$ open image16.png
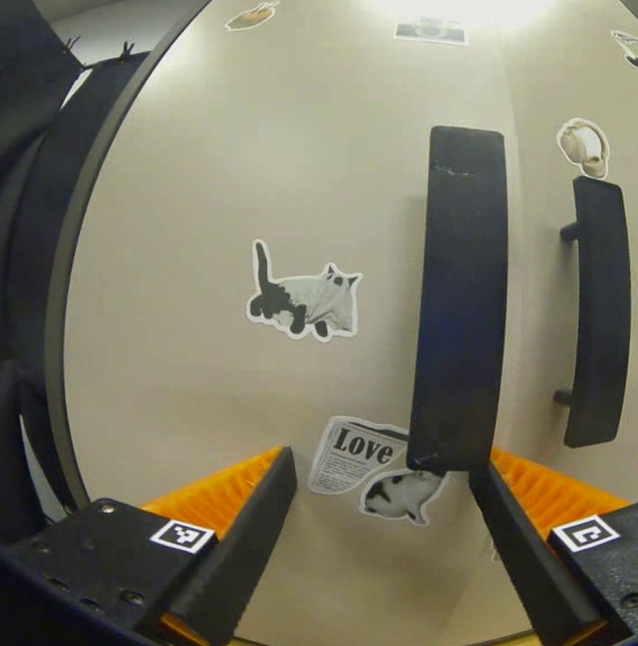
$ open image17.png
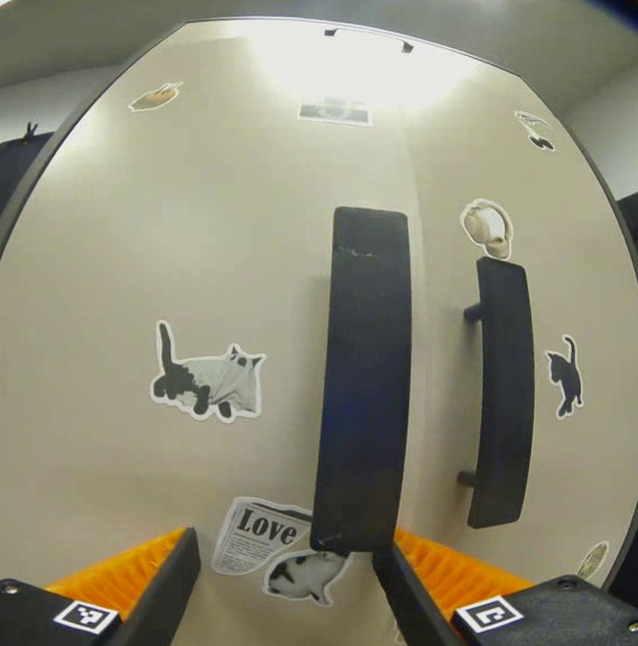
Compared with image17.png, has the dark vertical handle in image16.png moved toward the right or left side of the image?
right
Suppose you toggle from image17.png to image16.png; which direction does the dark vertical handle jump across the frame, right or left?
right
